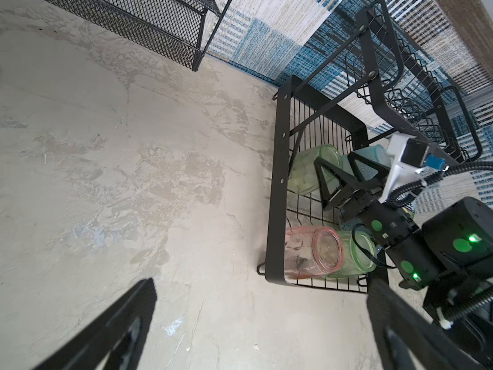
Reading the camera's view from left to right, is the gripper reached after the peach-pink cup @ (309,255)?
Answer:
no
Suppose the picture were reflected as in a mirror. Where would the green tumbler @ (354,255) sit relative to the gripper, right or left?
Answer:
left
